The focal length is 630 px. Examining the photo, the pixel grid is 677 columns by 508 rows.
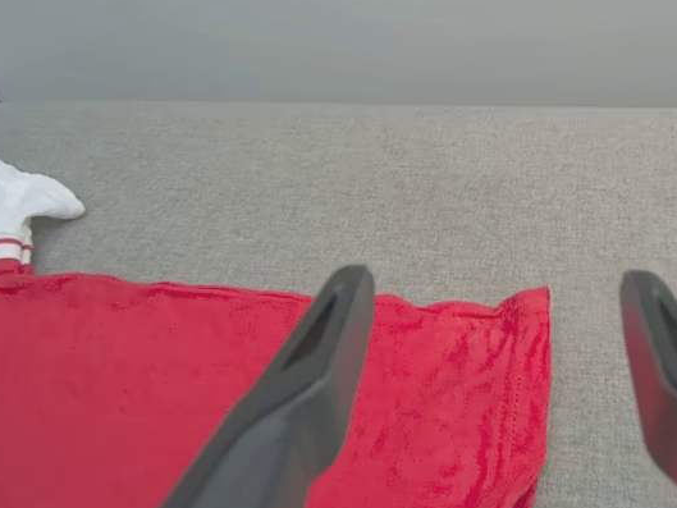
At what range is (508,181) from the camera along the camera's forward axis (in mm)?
356

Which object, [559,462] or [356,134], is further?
[356,134]

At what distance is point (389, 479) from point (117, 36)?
2.249 ft

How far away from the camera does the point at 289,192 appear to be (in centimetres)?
38.5

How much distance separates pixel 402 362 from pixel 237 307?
0.294ft

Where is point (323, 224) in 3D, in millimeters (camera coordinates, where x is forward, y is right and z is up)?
(356, -8, 17)

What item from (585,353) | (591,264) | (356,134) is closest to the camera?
(585,353)

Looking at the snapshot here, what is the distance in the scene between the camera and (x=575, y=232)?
0.312m

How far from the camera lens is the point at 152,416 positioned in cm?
28.6

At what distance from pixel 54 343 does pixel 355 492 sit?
0.172 meters

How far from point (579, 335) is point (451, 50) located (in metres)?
0.425

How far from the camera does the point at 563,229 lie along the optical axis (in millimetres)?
315

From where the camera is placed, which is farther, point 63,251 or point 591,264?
point 63,251

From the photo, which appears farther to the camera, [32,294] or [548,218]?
[32,294]

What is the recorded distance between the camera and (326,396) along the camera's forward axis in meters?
0.084

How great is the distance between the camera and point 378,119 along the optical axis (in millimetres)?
448

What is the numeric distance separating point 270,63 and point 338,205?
1.320 feet

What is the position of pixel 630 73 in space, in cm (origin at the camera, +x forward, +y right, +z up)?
(55.7, 27.7, 17.4)

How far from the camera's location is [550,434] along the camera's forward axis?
0.237m

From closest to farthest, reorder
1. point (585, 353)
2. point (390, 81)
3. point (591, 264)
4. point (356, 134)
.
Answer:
point (585, 353) < point (591, 264) < point (356, 134) < point (390, 81)

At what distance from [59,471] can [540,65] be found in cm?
51.3

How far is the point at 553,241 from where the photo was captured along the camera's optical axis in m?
0.309

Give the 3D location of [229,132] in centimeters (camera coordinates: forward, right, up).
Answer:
(45.8, -7.4, 8.5)
